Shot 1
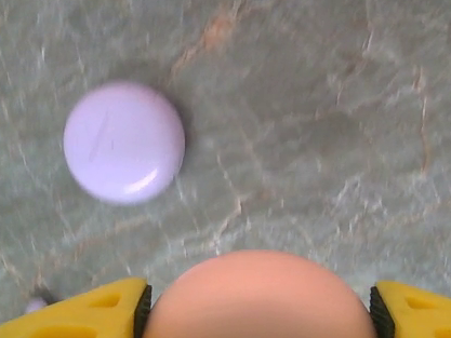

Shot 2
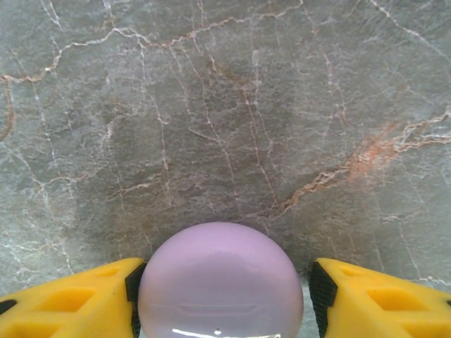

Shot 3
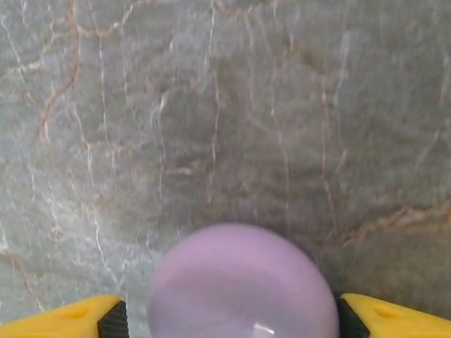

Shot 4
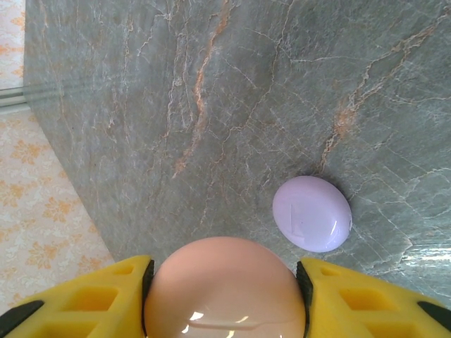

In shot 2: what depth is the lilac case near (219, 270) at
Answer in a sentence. I'd say 0.076 meters.
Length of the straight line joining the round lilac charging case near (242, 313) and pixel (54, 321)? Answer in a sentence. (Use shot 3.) I'd say 0.039 meters.
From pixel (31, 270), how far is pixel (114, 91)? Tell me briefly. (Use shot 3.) Somewhere around 0.078 meters.
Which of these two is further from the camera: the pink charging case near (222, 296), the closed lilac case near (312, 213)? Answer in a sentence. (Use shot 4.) The closed lilac case sits farther back.
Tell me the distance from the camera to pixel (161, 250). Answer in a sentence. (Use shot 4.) The camera is 0.373 meters from pixel (161, 250).
